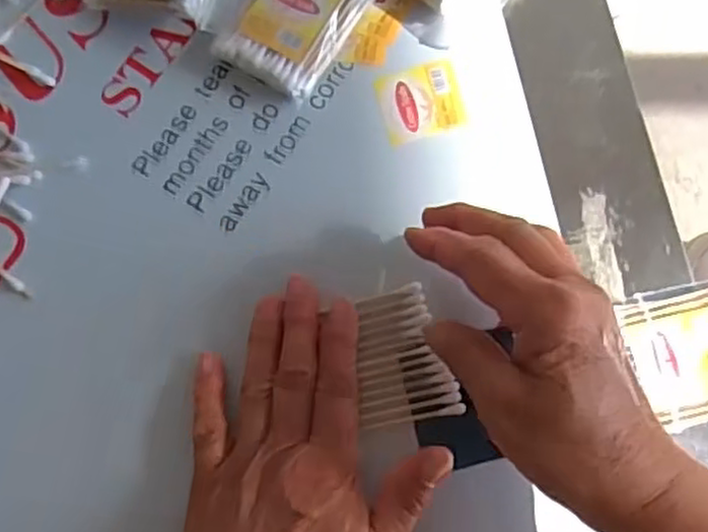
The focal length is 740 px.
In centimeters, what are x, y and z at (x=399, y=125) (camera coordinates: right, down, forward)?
(2.4, -7.3, 38.4)

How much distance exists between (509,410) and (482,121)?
6.66 inches

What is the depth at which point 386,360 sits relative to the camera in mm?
354

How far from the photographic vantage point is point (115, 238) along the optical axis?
1.272ft

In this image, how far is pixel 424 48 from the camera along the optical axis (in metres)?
0.392

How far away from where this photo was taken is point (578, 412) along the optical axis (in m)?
0.254

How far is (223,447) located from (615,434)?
17.5 centimetres

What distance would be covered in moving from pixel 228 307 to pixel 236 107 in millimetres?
108

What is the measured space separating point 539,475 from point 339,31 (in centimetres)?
24.3

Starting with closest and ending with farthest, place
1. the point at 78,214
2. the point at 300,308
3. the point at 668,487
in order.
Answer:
the point at 668,487
the point at 300,308
the point at 78,214

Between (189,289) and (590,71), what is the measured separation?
0.236m

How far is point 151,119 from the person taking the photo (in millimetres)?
401

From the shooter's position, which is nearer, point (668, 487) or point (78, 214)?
point (668, 487)

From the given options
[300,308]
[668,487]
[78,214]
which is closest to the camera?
[668,487]

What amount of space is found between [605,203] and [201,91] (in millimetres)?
220

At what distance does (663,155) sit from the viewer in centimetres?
83.5

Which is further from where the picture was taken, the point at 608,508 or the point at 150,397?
the point at 150,397

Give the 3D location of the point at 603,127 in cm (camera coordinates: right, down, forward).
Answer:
(12.8, -7.1, 37.1)

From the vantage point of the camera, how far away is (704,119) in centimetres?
83.9

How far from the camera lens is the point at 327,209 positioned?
1.251ft

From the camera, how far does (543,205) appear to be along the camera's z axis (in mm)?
365

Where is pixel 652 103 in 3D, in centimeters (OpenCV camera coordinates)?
(35.3, -19.2, 84.8)

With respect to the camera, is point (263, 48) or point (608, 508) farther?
point (263, 48)
